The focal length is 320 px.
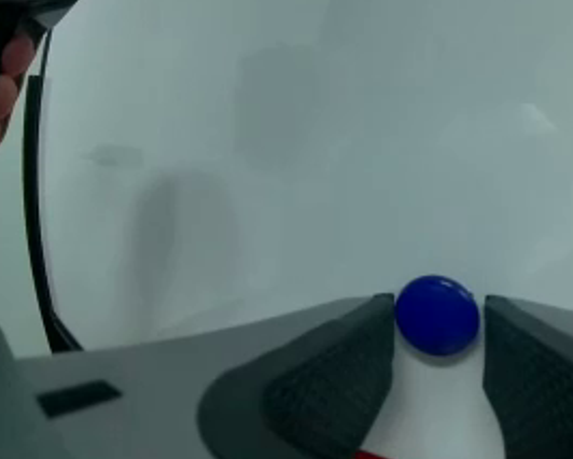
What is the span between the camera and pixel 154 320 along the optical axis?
23.5 centimetres

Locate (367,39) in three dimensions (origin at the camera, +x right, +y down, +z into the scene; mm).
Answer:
(29, -80, 122)

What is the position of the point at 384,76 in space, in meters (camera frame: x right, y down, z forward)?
(0.037, -0.062, 0.120)

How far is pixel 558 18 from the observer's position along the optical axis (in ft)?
0.24

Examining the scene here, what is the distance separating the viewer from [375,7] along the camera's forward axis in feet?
0.38

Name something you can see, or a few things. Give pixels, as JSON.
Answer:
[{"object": "small round blue magnet", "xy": [436, 313]}]

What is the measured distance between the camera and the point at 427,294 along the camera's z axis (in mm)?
102

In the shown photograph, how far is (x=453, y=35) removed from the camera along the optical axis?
10.0 centimetres

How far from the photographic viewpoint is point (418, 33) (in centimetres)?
10.8

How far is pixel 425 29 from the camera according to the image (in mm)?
106

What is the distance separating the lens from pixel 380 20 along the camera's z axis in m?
0.12
